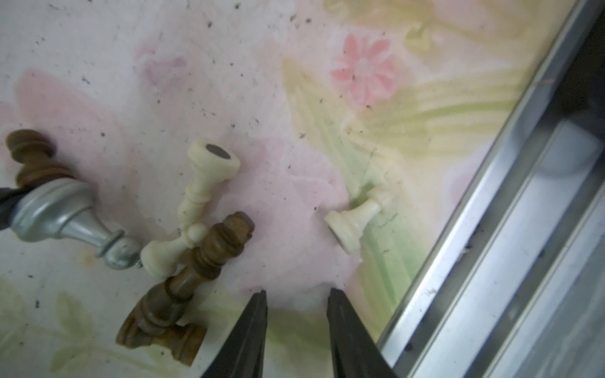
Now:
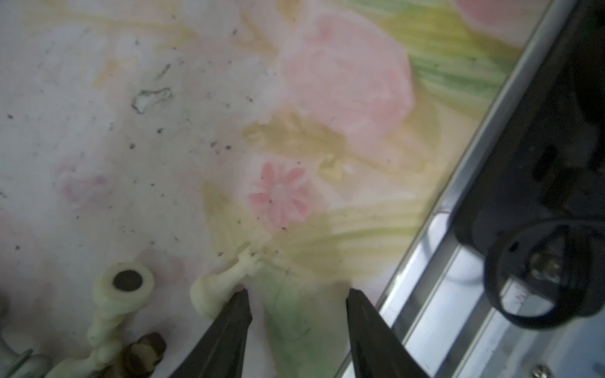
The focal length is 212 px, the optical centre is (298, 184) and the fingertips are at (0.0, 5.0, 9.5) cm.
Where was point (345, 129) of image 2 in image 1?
out of view
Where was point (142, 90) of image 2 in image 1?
out of view
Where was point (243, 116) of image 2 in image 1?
out of view
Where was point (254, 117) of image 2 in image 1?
out of view
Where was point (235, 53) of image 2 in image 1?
out of view
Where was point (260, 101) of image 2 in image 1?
out of view
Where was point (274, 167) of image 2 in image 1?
[357, 40]
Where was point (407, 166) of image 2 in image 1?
[503, 33]
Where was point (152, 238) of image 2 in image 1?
[233, 121]
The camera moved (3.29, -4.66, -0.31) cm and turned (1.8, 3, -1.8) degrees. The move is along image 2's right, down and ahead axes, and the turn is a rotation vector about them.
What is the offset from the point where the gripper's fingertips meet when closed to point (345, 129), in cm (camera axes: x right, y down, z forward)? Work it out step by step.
Same point in image 1: out of view, so can't triangulate
Estimated depth ≈ 9.7 cm
Right of the camera ≈ 2.2 cm
Down from the camera ≈ -2.3 cm
Offset = (right, down, depth) - fingertips = (2.2, -2.3, 9.7) - (0.0, 5.0, 9.5) = (2.2, -7.3, 0.2) cm
Between the fingers? no
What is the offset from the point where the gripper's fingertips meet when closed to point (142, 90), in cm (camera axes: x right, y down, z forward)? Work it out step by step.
Same point in image 1: out of view, so can't triangulate
Estimated depth ≈ 9.3 cm
Right of the camera ≈ -6.8 cm
Down from the camera ≈ -3.8 cm
Offset = (right, down, depth) - fingertips = (-6.8, -3.8, 9.3) - (0.0, 5.0, 9.5) = (-6.8, -8.8, -0.2) cm
Between the fingers? no
